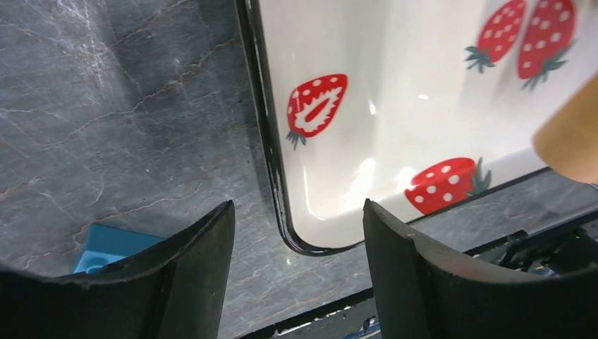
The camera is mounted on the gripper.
How far off is the surface at (446, 100) from whoever took this picture? Answer in a sentence.
Answer: It's roughly 19.3 centimetres from the lens.
How far off is the surface at (493, 197) from whoever took this picture? Answer in a sentence.
Answer: It's roughly 29.0 centimetres from the lens.
How far off is the surface at (141, 145) from whoever took this picture? Answer in a sentence.
Answer: It's roughly 14.1 centimetres from the lens.
How far off is the surface at (23, 145) from whoever took this picture? Answer in a sentence.
Answer: It's roughly 12.3 centimetres from the lens.
How far off is the surface at (245, 303) from whoever took this picture? Answer in a sentence.
Answer: It's roughly 23.7 centimetres from the lens.
How far off is the surface at (207, 91) from whoever took this picture? Answer in a sentence.
Answer: It's roughly 13.8 centimetres from the lens.
From the camera, how far is the surface at (311, 78)? Tell me briefly.
Answer: Depth: 15.0 centimetres.
Based on this photo, what's the distance between the surface at (311, 78) and the surface at (446, 100)? Tell me briefly.
Answer: Straight line: 9.6 centimetres.
